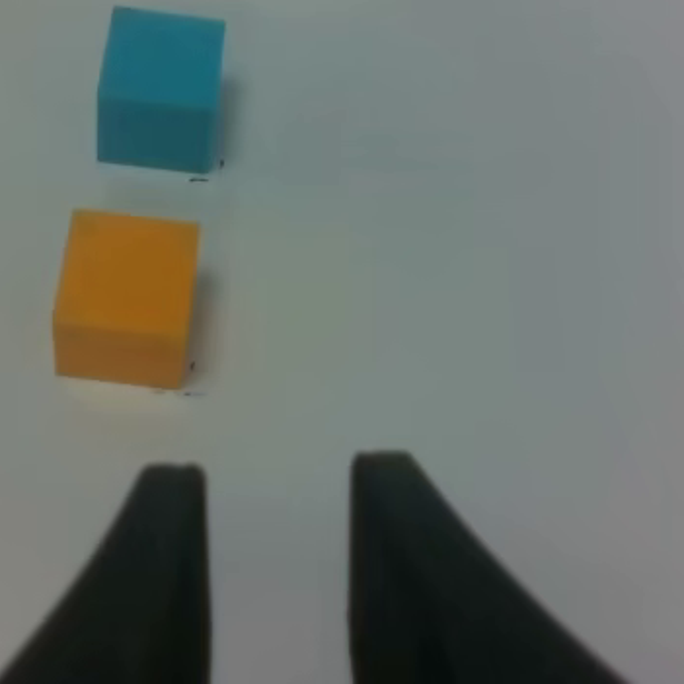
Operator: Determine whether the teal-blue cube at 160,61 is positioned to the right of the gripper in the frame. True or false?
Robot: False.
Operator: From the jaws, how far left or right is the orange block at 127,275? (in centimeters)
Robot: Roughly 3.2 cm to the left for the orange block at 127,275.
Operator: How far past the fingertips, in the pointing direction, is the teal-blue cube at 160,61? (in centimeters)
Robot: The teal-blue cube at 160,61 is 29.2 cm ahead.
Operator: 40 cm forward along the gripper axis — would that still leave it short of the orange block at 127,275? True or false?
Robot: False.
